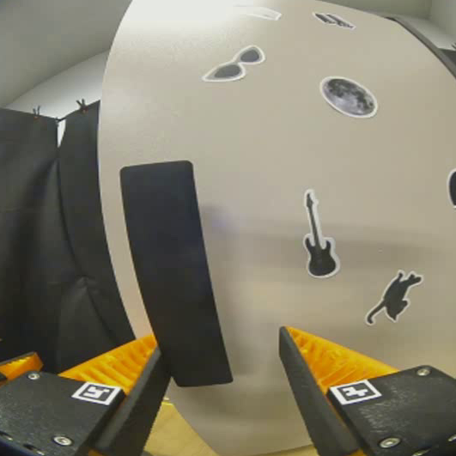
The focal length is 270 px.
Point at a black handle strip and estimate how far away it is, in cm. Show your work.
Pixel: (174, 271)
Opposite edges: (139, 282), (208, 269)
Size in the image = √((208 - 139)² + (282 - 269)²) = 70 px
True size ≈ 3.1 cm
Distance from the camera = focal length × true size / size in the image = 270 × 3.1 / 70 = 12.0 cm
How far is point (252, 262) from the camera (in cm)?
14.5
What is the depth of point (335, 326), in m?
0.148
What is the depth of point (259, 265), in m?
0.145
